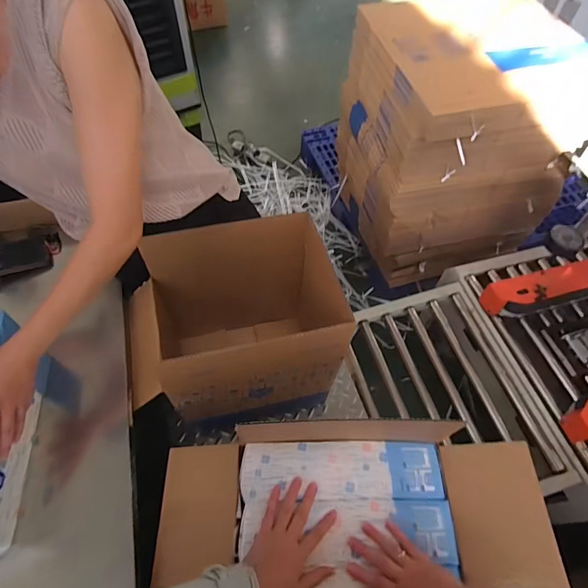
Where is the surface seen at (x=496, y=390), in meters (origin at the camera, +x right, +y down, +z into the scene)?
(0.551, 0.263, 1.096)

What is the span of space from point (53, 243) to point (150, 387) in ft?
1.405

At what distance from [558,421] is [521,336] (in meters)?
0.251

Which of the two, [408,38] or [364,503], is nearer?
[364,503]

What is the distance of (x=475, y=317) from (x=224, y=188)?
0.825m

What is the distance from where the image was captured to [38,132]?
53.1 centimetres

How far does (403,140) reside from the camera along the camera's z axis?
108.6cm

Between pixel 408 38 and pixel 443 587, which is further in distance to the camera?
pixel 408 38

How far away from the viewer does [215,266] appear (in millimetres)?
906

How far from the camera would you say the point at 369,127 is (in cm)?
127.8

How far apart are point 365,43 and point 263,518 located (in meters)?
1.291

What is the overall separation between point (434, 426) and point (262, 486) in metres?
0.311

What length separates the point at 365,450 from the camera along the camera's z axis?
2.190ft

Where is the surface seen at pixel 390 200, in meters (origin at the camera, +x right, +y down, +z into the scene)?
(0.289, -0.279, 1.198)

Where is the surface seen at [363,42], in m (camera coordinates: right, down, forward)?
(0.214, -0.781, 1.233)

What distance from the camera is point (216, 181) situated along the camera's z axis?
77.4cm

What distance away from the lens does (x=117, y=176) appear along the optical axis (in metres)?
0.538

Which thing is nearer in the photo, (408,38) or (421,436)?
(421,436)

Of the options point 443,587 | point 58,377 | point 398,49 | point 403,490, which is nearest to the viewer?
point 443,587

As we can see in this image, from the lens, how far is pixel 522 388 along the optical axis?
1071mm

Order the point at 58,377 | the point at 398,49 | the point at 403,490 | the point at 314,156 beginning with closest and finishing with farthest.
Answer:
the point at 403,490, the point at 58,377, the point at 398,49, the point at 314,156

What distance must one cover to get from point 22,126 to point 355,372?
2.923ft

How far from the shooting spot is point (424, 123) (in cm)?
99.7
